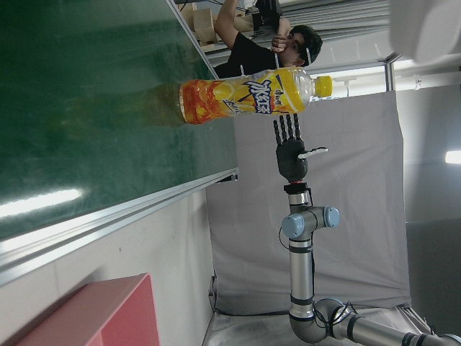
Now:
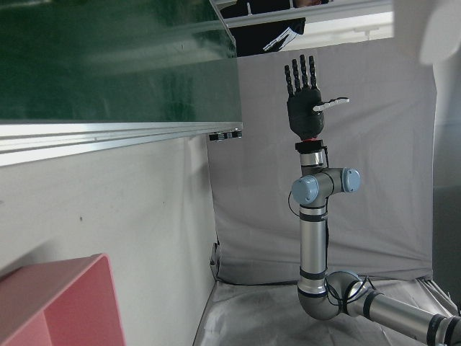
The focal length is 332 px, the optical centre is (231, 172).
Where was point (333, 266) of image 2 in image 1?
[321, 295]
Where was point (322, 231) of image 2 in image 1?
[309, 261]
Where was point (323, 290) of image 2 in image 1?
[311, 315]
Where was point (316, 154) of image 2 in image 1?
[302, 195]
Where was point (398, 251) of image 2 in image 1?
[379, 280]
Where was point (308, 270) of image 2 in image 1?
[298, 297]
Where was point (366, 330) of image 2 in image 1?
out of view
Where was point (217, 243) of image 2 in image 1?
[214, 276]
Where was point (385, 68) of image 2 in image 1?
[358, 120]
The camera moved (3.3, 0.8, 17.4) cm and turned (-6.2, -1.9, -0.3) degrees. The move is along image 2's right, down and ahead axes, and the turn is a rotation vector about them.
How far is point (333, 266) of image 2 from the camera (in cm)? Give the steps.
Match in image 1: (321, 295)
Lens distortion: small
With the camera's turn undone = (321, 295) rotated by (6.2, 1.9, 0.3) degrees = (329, 257)
Disparity in y = 257 − 266 = -9 px, too small to triangulate
Depth ≈ 146.2 cm
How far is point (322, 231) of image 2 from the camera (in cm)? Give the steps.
Match in image 1: (309, 261)
Lens distortion: small
With the camera's turn undone = (309, 261) rotated by (6.2, 1.9, 0.3) degrees = (318, 224)
Disparity in y = 224 − 231 = -7 px, too small to triangulate
Depth ≈ 96.5 cm
